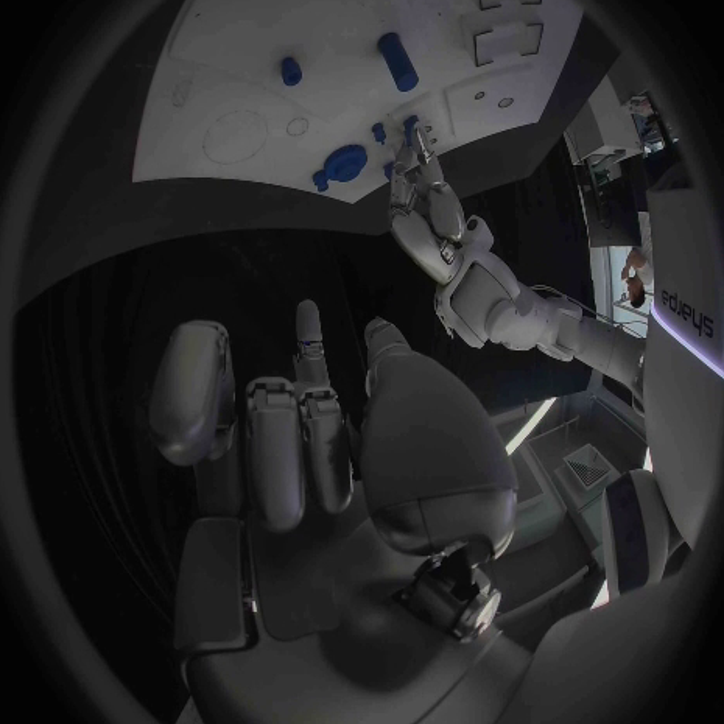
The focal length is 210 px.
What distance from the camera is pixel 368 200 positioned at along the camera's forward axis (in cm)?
42.0

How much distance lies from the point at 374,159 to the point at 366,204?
0.614 feet

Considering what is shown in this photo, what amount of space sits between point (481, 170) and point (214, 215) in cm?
58.0

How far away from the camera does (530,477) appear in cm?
181.4

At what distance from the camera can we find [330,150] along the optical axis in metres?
0.210

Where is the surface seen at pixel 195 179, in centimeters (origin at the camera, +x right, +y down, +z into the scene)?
(-17.4, -15.5, 14.3)

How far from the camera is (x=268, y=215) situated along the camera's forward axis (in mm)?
305

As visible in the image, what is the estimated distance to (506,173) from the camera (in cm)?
41.8

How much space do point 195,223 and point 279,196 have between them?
0.426 ft

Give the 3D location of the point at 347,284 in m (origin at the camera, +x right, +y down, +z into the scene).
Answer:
(-0.064, -0.293, 0.954)

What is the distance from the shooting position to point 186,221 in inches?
7.55

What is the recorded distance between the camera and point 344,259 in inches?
36.48

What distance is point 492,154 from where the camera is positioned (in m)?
0.314

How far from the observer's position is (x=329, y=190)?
31.4 cm

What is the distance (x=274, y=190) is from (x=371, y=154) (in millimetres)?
147

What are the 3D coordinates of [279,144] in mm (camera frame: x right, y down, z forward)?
(-86, -185, 163)
